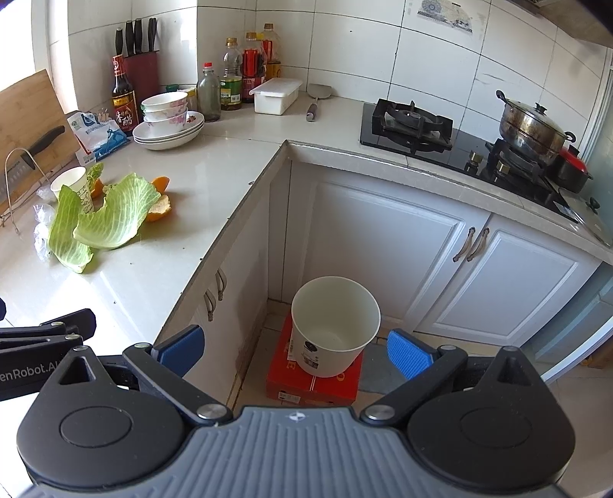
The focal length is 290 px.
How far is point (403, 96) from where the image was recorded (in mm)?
923

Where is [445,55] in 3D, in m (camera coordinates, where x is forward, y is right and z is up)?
(0.747, 0.555, 0.780)

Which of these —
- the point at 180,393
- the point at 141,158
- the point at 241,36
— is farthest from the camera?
the point at 241,36

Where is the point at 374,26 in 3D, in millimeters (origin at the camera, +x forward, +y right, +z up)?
(747, 282, 871)

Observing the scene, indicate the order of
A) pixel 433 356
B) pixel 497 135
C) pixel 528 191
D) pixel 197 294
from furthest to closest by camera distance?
pixel 497 135 → pixel 528 191 → pixel 197 294 → pixel 433 356

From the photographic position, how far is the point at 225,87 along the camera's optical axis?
0.719 m

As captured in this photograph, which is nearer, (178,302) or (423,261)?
(178,302)

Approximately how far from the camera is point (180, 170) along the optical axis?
51.0cm

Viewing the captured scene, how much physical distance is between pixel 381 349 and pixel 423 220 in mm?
650

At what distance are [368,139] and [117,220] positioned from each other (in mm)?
602

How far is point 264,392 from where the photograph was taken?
98.8cm

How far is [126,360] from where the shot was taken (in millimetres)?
75

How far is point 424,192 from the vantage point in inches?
26.99

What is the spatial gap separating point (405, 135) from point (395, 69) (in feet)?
1.266

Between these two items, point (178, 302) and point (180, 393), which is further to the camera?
point (178, 302)

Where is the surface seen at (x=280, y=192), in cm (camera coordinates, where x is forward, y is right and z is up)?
(81.5, -5.0, 20.8)

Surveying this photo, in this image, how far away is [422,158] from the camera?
25.38 inches

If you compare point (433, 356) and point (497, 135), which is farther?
point (497, 135)

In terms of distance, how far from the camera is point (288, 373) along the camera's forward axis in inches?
34.81

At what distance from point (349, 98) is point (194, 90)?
627mm

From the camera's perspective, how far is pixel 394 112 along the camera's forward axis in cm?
75.9

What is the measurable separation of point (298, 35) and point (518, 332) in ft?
5.139

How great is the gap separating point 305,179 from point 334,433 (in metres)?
0.760
